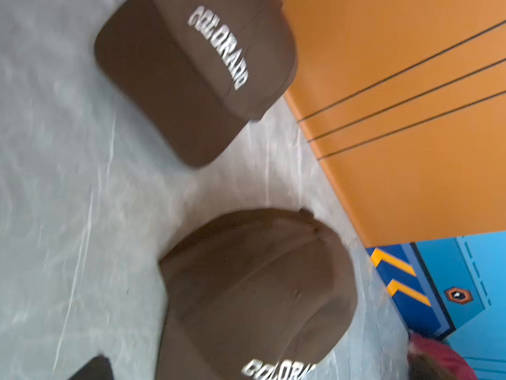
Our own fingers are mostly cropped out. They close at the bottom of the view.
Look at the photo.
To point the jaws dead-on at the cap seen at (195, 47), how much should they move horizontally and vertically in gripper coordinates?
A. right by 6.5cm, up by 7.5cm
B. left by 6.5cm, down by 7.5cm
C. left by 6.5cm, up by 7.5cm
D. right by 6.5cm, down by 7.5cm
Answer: C
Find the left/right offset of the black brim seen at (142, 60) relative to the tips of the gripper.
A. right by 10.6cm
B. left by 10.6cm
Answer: B
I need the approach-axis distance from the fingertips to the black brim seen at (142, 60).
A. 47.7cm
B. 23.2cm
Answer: B
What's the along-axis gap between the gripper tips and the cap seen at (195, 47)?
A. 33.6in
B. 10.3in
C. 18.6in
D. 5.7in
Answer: B
